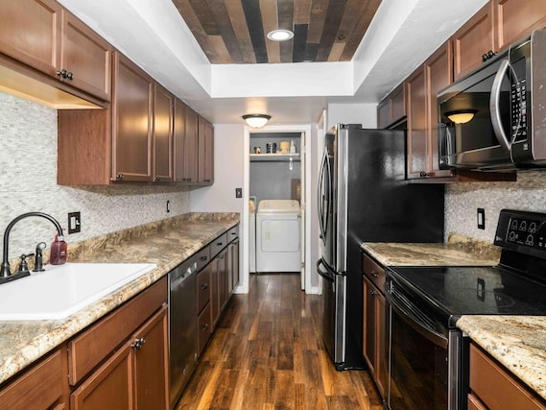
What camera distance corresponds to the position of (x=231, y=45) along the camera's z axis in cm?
262

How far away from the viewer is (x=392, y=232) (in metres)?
2.55

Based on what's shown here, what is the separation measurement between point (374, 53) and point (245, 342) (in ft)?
7.55

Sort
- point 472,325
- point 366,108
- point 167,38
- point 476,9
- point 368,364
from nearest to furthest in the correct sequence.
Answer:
point 472,325
point 476,9
point 167,38
point 368,364
point 366,108

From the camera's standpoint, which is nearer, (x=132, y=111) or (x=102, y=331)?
(x=102, y=331)

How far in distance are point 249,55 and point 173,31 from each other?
82 cm

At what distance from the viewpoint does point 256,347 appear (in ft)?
9.73

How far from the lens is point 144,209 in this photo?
10.2 feet

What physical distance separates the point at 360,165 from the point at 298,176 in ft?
11.8

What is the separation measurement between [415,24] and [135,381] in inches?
78.5

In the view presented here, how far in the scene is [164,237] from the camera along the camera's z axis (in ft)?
9.21

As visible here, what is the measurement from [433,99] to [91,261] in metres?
2.02

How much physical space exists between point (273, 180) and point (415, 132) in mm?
3859

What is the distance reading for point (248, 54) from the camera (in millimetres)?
2783

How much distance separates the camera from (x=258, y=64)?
3.02 metres

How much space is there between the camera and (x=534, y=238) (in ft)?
5.45

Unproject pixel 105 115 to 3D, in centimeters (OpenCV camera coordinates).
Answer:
(-84, -45, 191)

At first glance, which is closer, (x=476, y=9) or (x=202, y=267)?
(x=476, y=9)

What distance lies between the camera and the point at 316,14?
7.11 ft

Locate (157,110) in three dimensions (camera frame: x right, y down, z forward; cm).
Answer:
(-78, -64, 258)

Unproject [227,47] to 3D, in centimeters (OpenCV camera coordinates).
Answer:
(-31, -109, 266)

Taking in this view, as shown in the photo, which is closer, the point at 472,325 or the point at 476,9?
the point at 472,325

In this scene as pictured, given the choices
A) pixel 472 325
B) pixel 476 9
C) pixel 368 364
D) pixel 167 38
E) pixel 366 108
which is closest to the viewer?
pixel 472 325
